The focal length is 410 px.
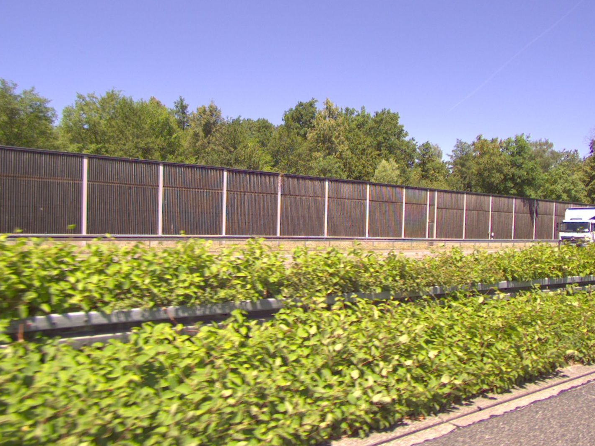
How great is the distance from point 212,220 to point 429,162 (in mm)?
53232

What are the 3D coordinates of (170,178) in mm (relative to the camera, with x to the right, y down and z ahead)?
(-7464, -2509, 23819)

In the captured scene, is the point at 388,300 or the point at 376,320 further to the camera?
the point at 388,300

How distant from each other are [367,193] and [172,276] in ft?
97.0

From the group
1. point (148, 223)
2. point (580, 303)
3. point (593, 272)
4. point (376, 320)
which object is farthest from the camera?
point (148, 223)

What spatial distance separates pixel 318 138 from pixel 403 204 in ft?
60.3

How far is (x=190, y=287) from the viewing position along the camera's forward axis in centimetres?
368

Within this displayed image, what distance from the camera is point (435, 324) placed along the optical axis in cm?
421

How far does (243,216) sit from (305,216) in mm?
4850

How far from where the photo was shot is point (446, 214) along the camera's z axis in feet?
124

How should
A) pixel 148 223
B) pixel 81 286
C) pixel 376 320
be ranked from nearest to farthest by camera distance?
pixel 81 286, pixel 376 320, pixel 148 223

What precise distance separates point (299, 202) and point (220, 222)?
6104 millimetres

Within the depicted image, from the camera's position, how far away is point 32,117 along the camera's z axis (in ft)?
108

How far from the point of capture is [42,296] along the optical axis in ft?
9.95

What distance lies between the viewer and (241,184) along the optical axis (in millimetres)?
26385

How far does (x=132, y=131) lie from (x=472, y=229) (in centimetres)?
3237

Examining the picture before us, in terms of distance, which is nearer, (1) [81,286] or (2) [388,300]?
(1) [81,286]

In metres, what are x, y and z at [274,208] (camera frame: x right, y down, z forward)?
(-1.58, -0.95, 27.75)

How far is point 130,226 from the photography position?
22575 millimetres

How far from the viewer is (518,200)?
44455 millimetres

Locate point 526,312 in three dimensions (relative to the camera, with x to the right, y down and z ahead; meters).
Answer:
(2.76, 1.04, 5.14)

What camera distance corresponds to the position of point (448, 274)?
5640mm

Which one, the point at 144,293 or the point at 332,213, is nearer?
the point at 144,293
